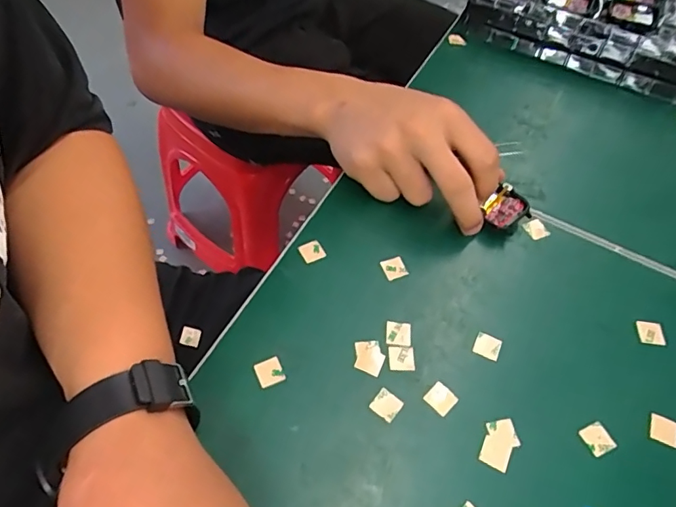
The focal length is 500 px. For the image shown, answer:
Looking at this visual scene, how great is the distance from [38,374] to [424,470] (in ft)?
0.715

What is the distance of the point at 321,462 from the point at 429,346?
0.097m

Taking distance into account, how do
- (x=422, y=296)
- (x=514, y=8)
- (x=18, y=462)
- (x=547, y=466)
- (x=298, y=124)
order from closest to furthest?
(x=18, y=462)
(x=547, y=466)
(x=422, y=296)
(x=298, y=124)
(x=514, y=8)

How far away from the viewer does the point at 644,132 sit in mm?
443

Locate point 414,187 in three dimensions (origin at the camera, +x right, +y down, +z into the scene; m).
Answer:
(0.053, -0.046, 0.353)

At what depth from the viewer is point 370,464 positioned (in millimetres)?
274

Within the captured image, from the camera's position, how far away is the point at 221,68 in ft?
1.513

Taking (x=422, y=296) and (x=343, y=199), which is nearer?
(x=422, y=296)

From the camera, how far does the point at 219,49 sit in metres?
0.467

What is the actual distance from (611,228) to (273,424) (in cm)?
28.3

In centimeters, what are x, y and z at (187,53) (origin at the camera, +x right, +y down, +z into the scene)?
(-14.9, -19.6, 47.8)

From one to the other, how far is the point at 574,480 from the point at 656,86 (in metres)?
0.365

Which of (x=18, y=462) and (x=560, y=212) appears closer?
(x=18, y=462)

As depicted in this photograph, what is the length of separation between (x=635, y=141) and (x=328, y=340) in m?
0.322

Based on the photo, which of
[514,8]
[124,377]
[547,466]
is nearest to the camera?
[124,377]

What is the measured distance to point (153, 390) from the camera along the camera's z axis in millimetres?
215

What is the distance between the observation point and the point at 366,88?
0.388 m

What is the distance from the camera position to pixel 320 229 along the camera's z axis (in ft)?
1.164

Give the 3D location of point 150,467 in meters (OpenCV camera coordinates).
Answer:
(-0.076, 0.086, 0.197)

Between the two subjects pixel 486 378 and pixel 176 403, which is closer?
pixel 176 403

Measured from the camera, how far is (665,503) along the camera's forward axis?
0.277m

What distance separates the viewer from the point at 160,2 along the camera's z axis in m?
0.470

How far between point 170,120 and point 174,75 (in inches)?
14.89
